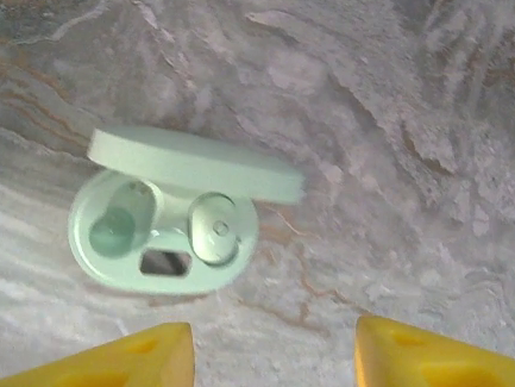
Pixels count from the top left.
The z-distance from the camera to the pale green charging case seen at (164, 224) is 14.4 centimetres.
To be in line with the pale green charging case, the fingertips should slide 3.4 centimetres left.
